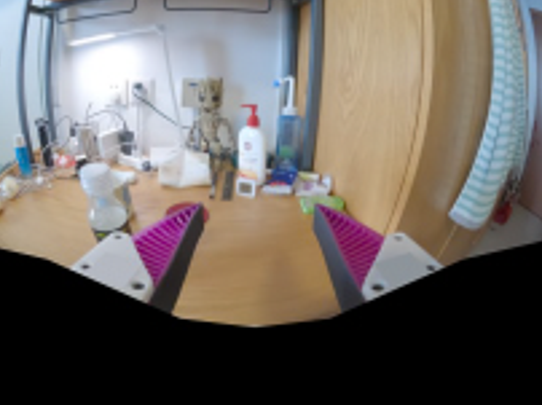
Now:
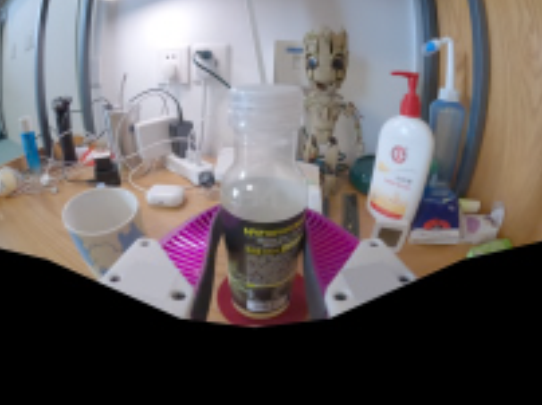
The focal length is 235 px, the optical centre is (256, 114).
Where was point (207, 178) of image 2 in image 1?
[147, 166]
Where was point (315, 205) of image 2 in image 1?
[206, 176]
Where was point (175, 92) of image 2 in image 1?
[119, 111]
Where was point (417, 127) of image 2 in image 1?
[255, 132]
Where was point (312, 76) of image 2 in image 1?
[202, 104]
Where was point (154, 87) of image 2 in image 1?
[104, 108]
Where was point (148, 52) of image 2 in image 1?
[98, 82]
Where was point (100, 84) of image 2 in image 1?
[60, 104]
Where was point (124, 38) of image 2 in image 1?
[79, 70]
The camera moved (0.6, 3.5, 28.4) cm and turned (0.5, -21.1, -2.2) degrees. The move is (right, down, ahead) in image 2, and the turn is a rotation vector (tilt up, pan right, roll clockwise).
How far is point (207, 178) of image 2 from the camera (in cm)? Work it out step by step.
Match in image 1: (147, 166)
Lens distortion: too large to triangulate
Estimated depth ≈ 35.5 cm
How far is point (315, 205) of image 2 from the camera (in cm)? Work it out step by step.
Match in image 1: (206, 176)
Lens distortion: too large to triangulate
Estimated depth ≈ 26.4 cm
